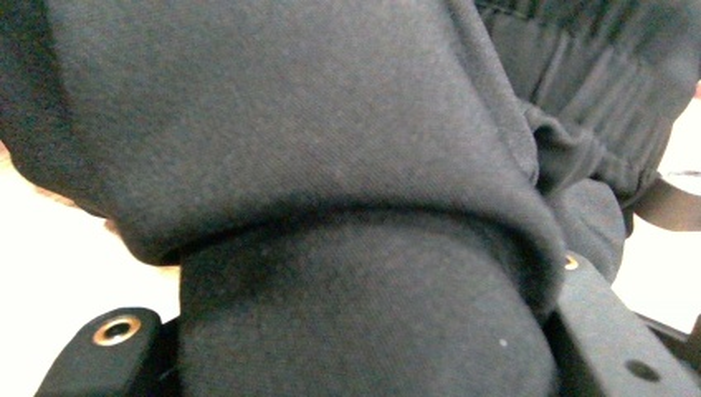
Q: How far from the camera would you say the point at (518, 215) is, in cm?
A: ~6.5 centimeters.
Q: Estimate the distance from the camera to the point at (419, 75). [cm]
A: ~6.7 centimeters.
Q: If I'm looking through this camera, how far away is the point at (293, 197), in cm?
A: ~6.3 centimeters.
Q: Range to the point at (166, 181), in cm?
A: ~6.6 centimeters.
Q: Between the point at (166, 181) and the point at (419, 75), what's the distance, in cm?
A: ~5.1 centimeters.
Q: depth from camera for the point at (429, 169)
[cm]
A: ~6.2 centimeters.
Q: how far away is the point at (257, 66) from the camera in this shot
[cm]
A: ~6.7 centimeters.
